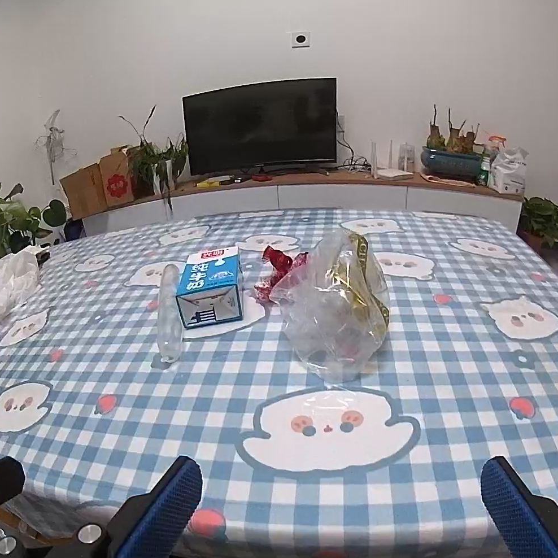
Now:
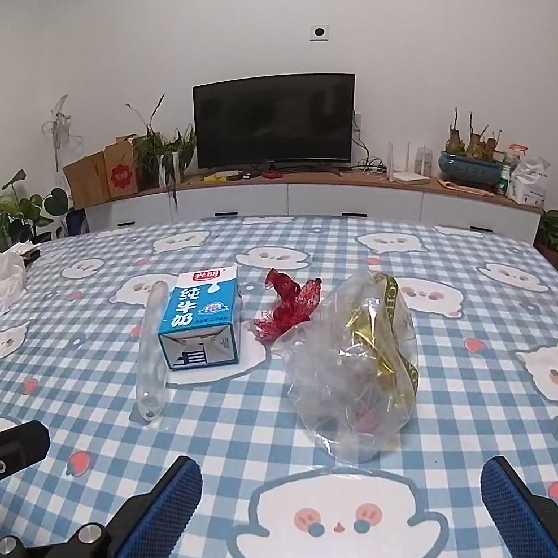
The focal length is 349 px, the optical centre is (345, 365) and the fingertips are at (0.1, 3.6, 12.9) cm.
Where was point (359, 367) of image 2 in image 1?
[339, 304]
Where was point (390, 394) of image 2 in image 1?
[365, 324]
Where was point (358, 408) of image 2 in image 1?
[340, 337]
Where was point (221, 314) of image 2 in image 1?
[227, 278]
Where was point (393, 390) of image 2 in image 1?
[367, 321]
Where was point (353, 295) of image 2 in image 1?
[332, 251]
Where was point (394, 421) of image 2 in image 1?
[370, 346]
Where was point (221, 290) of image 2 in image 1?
[226, 263]
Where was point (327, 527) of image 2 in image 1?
[318, 428]
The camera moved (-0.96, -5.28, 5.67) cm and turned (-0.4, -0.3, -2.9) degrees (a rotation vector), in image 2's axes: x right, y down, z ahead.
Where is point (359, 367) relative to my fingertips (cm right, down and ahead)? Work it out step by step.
In image 1: (339, 304)
Lens distortion: small
Corrected for the turn = (339, 304) rotated by (0.4, 0.3, 2.9) degrees = (344, 301)
Parallax in y = 301 - 367 = -66 px
Pixels from centre = 301 - 365 = -64 px
Depth = (focal length * move down - pixels from centre * move ahead) / parallax = (349 * (-5.28) - (-64) * 5.67) / (-66) = (-1842.72 - (-362.88)) / (-66) = -1479.84 / (-66) = 22.4 cm
Right of the camera = (x - centre x) * depth / focal length = (359 - 345) * 22.4 / 349 = 0.9 cm
Down from the camera = (y - centre y) * depth / focal length = (367 - 365) * 22.4 / 349 = 0.1 cm
Offset = (right, down, depth) - fingertips = (0.9, 0.1, 22.4) - (0.1, 3.6, 12.9) = (0.8, -3.5, 9.5) cm
Is that point where the fingertips would close? no
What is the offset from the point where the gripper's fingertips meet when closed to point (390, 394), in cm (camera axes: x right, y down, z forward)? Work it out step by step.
In image 1: (365, 324)
Lens distortion: small
Corrected for the turn = (365, 324) rotated by (0.4, 0.3, 2.9) degrees = (369, 323)
Parallax in y = 323 - 394 = -71 px
Pixels from centre = 323 - 365 = -42 px
Depth = (focal length * move down - pixels from centre * move ahead) / parallax = (349 * (-5.28) - (-42) * 5.67) / (-71) = (-1842.72 - (-238.14)) / (-71) = -1604.58 / (-71) = 22.6 cm
Right of the camera = (x - centre x) * depth / focal length = (390 - 345) * 22.6 / 349 = 2.9 cm
Down from the camera = (y - centre y) * depth / focal length = (394 - 365) * 22.6 / 349 = 1.9 cm
Offset = (right, down, depth) - fingertips = (2.9, 1.9, 22.6) - (0.1, 3.6, 12.9) = (2.8, -1.7, 9.7) cm
Is that point where the fingertips would close? no
